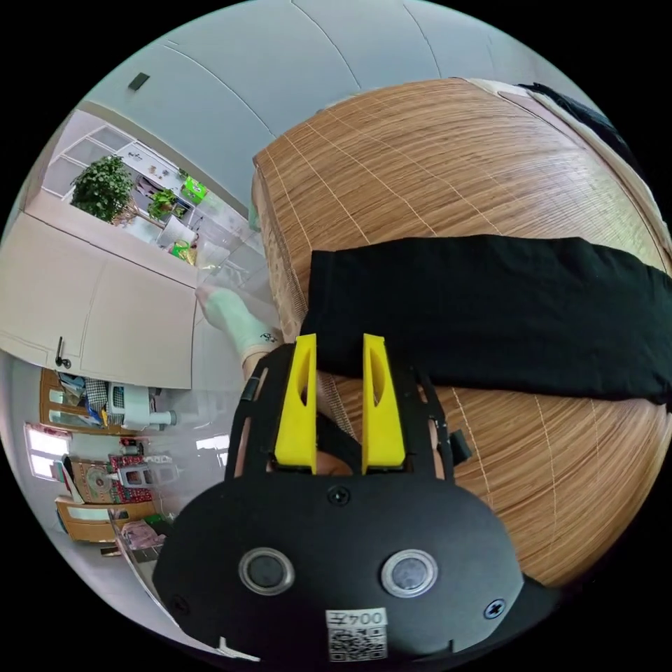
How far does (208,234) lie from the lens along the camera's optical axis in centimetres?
225.0

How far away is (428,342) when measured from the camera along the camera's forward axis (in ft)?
0.640

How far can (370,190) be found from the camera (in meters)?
0.279

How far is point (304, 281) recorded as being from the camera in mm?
291

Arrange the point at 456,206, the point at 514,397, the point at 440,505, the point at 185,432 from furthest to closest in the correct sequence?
the point at 185,432 → the point at 456,206 → the point at 514,397 → the point at 440,505

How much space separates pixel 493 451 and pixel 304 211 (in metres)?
0.465

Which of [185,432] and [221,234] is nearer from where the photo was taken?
[185,432]

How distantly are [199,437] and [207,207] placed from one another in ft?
12.024

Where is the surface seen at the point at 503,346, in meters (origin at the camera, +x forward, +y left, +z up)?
(0.165, -0.169, -0.007)

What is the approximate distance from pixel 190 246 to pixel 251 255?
1.409 m

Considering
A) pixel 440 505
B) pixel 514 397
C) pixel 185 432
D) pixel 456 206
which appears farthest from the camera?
pixel 185 432

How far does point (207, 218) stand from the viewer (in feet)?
8.034

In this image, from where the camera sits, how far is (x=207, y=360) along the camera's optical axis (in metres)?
1.526

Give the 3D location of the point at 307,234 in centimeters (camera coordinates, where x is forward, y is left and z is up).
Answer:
(30.9, 5.8, 18.0)

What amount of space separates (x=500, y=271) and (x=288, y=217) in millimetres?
367

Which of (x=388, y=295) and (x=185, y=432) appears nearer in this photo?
(x=388, y=295)

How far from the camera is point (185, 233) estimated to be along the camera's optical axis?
78.28 inches

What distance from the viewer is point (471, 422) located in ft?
0.568

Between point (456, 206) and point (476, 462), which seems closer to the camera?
point (476, 462)

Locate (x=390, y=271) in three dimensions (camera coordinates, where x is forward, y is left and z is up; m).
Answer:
(0.225, -0.060, 0.082)

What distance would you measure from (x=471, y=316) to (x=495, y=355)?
49mm

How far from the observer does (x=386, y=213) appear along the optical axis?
0.258 metres

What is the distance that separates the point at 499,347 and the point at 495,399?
5.5 centimetres
